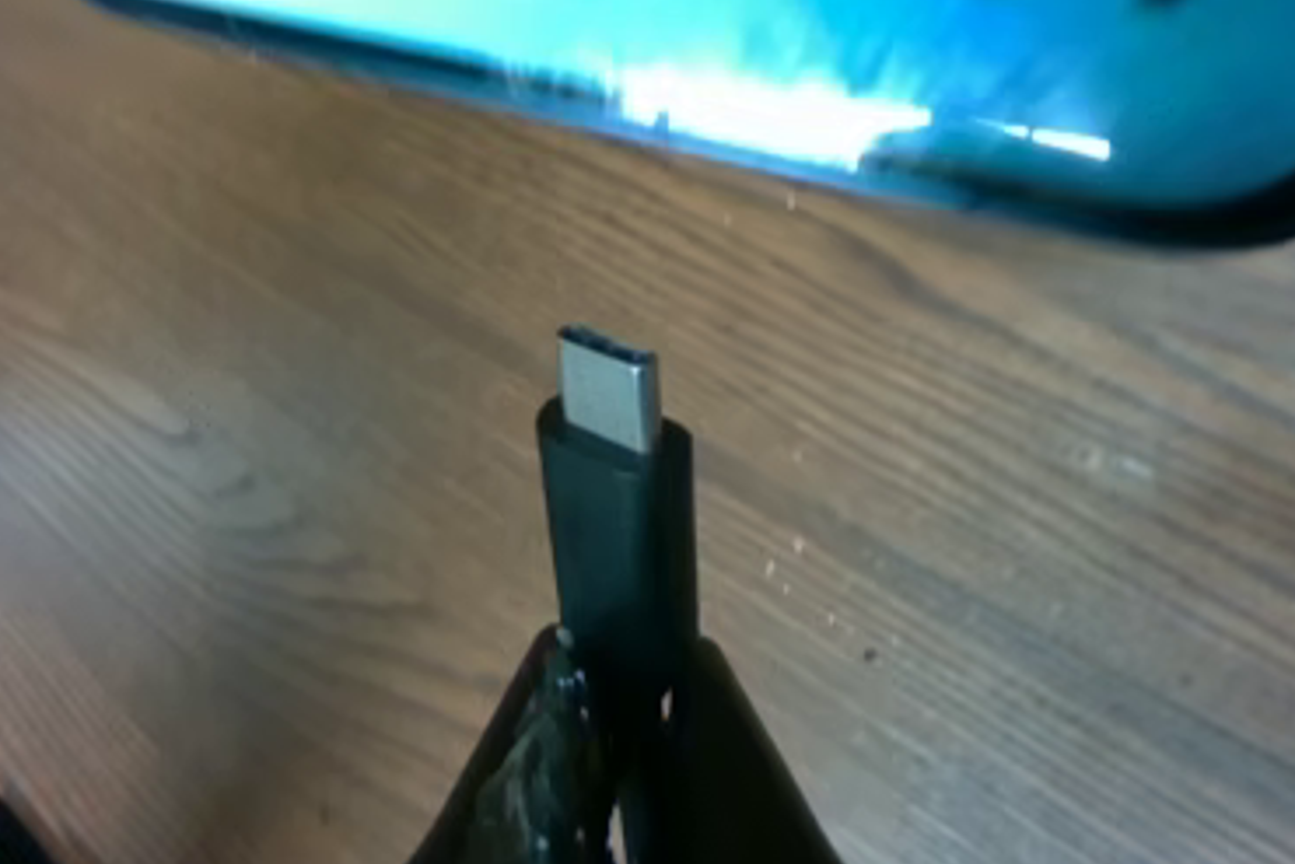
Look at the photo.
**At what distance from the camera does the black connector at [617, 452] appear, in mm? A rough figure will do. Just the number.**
85

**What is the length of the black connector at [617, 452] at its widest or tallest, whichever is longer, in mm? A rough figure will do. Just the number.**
28

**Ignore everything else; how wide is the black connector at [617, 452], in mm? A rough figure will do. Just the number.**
11

